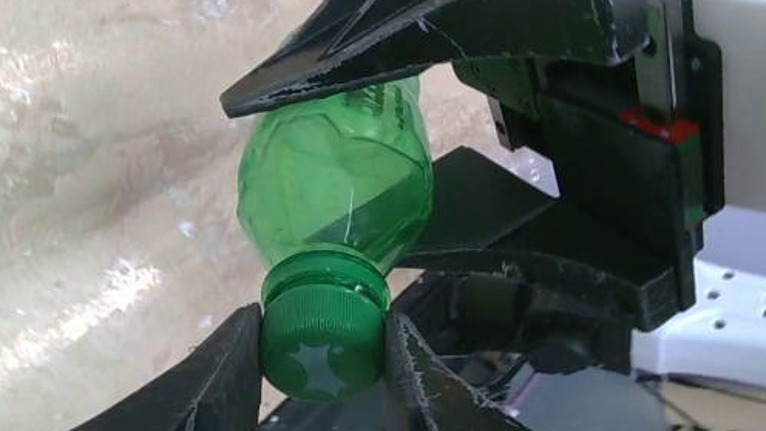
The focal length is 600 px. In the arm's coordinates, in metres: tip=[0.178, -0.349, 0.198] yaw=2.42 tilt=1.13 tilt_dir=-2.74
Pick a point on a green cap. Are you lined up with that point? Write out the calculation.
Green cap: at (321, 343)
Spot straight below the gripper: (64, 303)
Offset right in the image: about -0.011 m, after correcting for the viewing angle (in raw pixels, the point is right of the landing spot)
Offset up in the image: about -0.004 m
Image right, in the arm's axes = (cos(yaw), sin(yaw)) = (cos(2.42), sin(2.42)) = (-0.751, 0.661)
Image up, in the arm's axes = (-sin(yaw), cos(yaw)) = (-0.661, -0.751)
Move = offset right * image right + offset up * image up = -0.011 * (-0.751, 0.661) + (-0.004) * (-0.661, -0.751) = (0.011, -0.004) m
New position = tip + move = (0.178, -0.349) + (0.011, -0.004) = (0.189, -0.353) m
Length of the move = sqrt(0.011^2 + (-0.004)^2) = 0.012 m
Lined up (within 0.02 m)? 0.012 < 0.02, so yes
